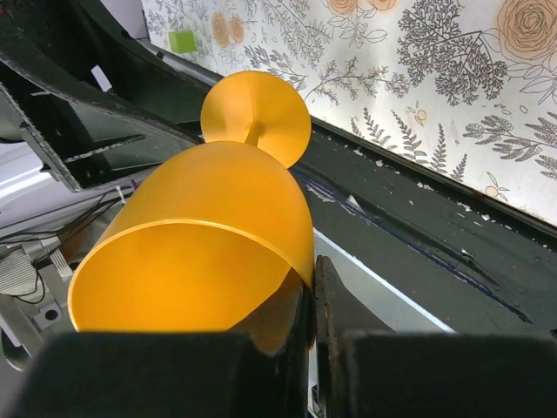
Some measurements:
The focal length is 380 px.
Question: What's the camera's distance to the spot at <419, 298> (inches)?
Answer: About 13.1 inches from the camera.

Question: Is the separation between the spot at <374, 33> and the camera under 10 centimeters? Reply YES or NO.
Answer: NO

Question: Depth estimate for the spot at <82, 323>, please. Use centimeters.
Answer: It's roughly 12.9 centimeters from the lens.

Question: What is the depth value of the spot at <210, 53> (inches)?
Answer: Close to 19.7 inches.

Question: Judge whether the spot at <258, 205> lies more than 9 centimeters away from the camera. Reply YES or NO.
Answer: YES

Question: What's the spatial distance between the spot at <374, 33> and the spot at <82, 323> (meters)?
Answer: The distance is about 0.259 meters.

